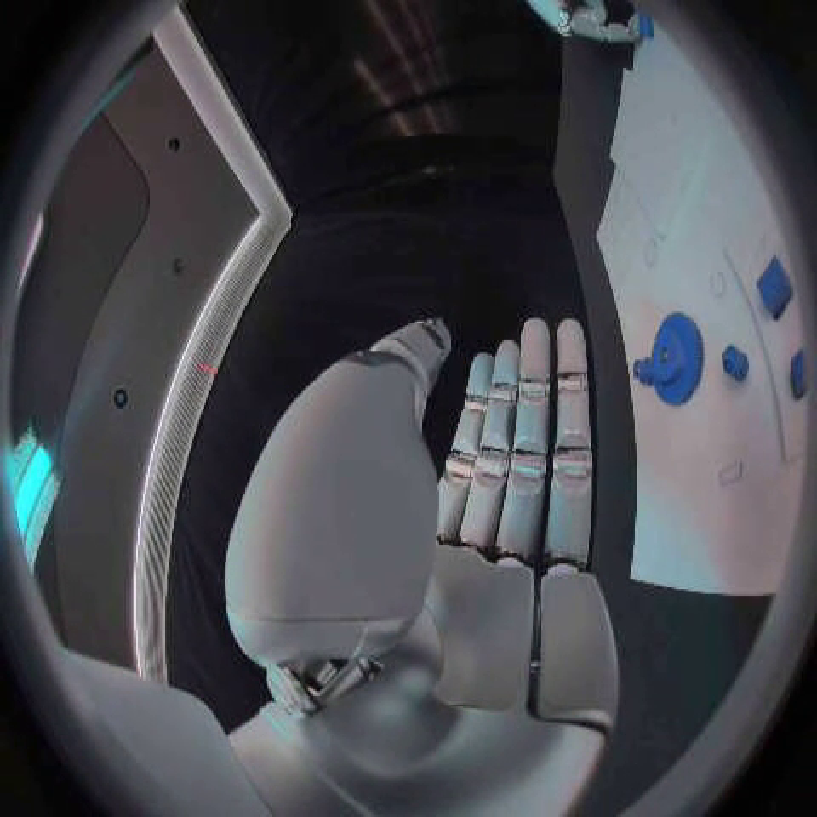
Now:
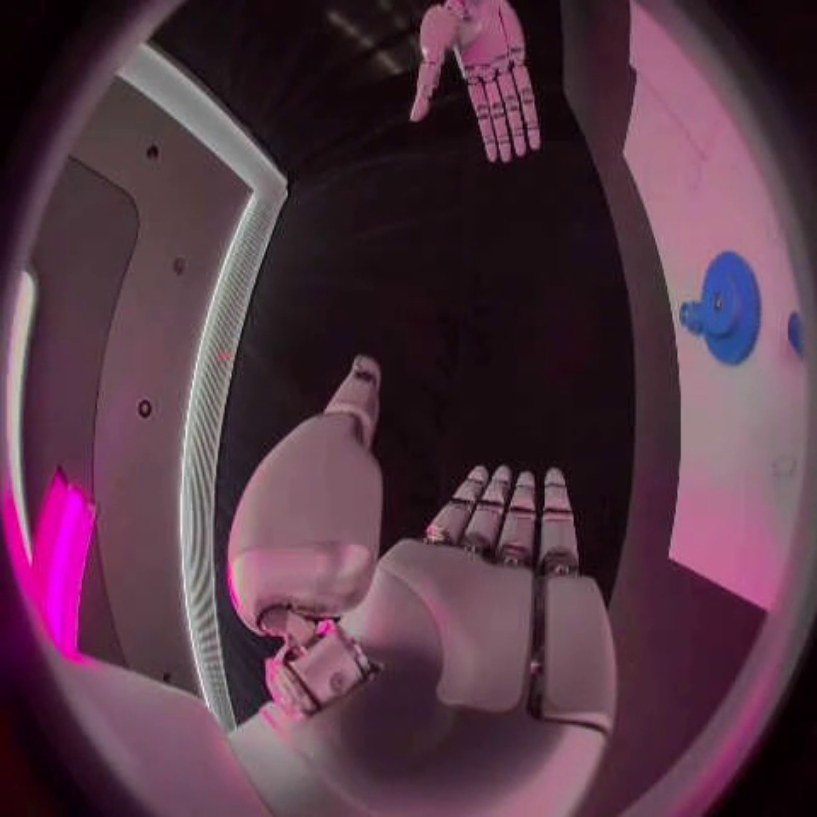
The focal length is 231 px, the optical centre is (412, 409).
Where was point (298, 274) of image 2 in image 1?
[290, 305]
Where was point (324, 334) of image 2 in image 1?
[308, 367]
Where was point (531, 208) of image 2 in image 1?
[512, 277]
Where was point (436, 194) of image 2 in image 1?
[428, 254]
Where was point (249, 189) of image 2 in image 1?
[256, 212]
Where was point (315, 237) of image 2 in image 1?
[311, 273]
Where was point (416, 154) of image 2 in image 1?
[413, 213]
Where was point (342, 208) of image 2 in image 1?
[340, 251]
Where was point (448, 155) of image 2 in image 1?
[442, 220]
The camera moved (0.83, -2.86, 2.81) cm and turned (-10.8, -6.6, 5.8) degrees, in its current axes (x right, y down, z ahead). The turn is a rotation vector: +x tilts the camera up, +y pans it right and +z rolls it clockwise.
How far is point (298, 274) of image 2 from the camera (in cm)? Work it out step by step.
Match in image 1: (290, 305)
Lens distortion: too large to triangulate
Depth by eye ≈ 98.1 cm
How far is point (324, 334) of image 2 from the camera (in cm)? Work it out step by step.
Match in image 1: (308, 367)
Lens distortion: too large to triangulate
Depth by eye ≈ 85.3 cm
